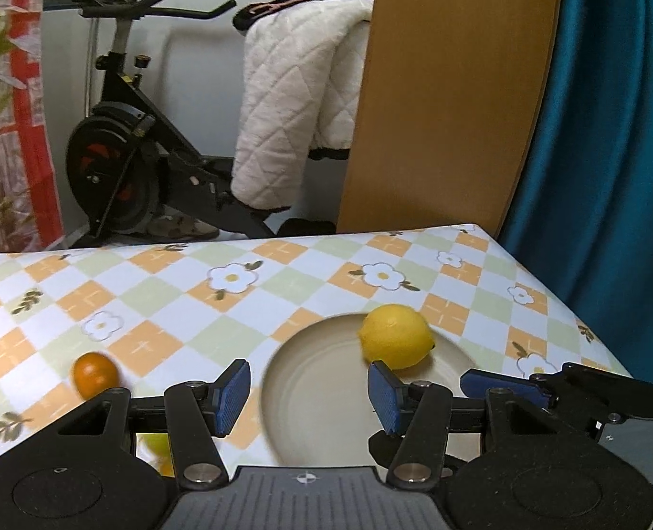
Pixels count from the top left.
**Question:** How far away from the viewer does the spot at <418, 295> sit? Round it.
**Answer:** 41 centimetres

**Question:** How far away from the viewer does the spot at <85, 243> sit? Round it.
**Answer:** 117 centimetres

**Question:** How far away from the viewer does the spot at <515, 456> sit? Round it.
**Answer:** 6 centimetres

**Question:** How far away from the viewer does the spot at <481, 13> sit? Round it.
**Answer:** 43 centimetres

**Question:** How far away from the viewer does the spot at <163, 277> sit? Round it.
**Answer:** 38 centimetres

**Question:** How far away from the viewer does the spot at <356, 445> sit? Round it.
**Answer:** 24 centimetres

